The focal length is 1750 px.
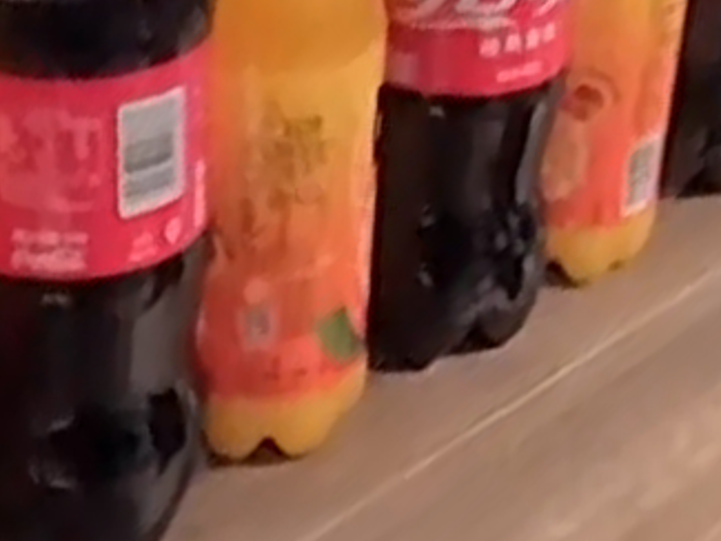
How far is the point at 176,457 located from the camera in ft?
2.271

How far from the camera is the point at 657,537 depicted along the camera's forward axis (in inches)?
38.59

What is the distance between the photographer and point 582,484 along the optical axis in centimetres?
89.9

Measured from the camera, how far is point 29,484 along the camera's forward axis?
65.6cm

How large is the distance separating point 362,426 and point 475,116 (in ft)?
0.488

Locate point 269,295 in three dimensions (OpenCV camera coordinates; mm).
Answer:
(-37, 10, 700)

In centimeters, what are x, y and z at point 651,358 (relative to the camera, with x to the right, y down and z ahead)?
(15.7, 4.7, 95.1)

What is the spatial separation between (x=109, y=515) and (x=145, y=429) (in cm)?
3.5

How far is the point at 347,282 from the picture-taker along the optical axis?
730mm

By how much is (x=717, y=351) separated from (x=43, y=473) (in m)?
0.475

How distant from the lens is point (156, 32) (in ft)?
1.941

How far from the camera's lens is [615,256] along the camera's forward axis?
894mm

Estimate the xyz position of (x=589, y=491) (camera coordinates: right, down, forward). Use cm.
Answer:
(11.7, 11.3, 90.9)

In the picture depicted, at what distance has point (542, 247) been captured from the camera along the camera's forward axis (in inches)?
33.25

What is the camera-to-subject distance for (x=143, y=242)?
60.4 cm

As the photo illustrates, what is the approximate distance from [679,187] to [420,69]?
11.50 inches

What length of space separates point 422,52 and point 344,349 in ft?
0.425

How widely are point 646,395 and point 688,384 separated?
44 mm
